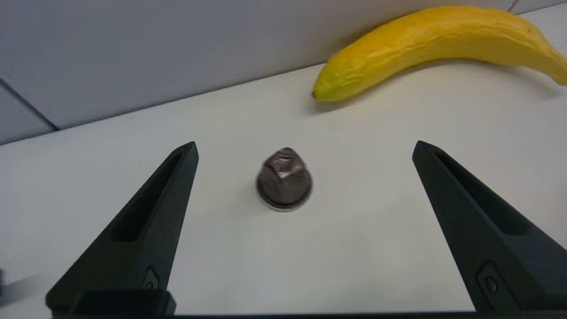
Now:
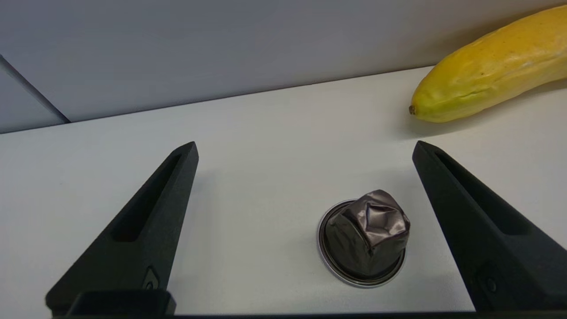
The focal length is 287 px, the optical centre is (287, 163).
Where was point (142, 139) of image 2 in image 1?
[121, 136]
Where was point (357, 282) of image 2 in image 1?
[283, 208]
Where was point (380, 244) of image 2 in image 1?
[287, 178]
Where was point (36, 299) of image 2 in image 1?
[66, 252]
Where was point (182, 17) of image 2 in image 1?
[142, 45]
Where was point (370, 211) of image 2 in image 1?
[280, 160]
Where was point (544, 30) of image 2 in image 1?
[392, 34]
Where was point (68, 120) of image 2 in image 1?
[57, 128]
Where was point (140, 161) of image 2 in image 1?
[123, 152]
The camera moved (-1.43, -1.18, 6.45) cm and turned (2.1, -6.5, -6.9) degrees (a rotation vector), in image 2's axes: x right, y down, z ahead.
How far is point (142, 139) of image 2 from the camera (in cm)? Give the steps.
Match in image 1: (121, 136)
Lens distortion: small
With the camera's turn undone = (121, 136) rotated by (-2.1, 6.5, 6.9) degrees = (166, 131)
Parallax in x = 166 - 142 = 24 px
Pixels from centre = 166 - 287 = -121 px
Depth = (focal length · move right - pixels from centre · move ahead) / parallax = (287 · (-1.43) - (-121) · 6.45) / 24 = (-410.41 - (-780.45)) / 24 = 370.04 / 24 = 15.4 cm
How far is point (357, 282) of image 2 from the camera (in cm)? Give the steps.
Match in image 1: (283, 208)
Lens distortion: small
With the camera's turn undone = (283, 208) rotated by (-2.1, 6.5, 6.9) degrees = (310, 220)
Parallax in y = 220 - 282 = -62 px
Pixels from centre = 220 - 163 = 57 px
Depth = (focal length · move down - pixels from centre · move ahead) / parallax = (287 · (-1.18) - 57 · 6.45) / (-62) = (-338.66 - 367.65) / (-62) = -706.31 / (-62) = 11.4 cm
